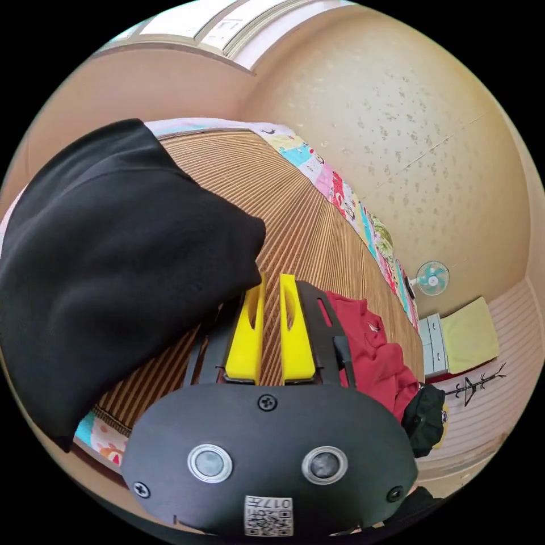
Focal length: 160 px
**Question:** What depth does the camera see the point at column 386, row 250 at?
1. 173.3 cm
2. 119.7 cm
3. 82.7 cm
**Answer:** 2

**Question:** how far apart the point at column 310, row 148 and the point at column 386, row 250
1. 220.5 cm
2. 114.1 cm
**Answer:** 2

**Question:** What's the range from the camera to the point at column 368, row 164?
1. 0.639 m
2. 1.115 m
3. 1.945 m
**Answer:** 2

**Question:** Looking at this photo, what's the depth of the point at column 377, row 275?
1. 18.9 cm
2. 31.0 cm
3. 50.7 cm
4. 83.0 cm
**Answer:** 4

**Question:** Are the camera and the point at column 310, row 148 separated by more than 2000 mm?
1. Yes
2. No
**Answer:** 2

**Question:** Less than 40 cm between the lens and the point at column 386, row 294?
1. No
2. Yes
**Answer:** 1

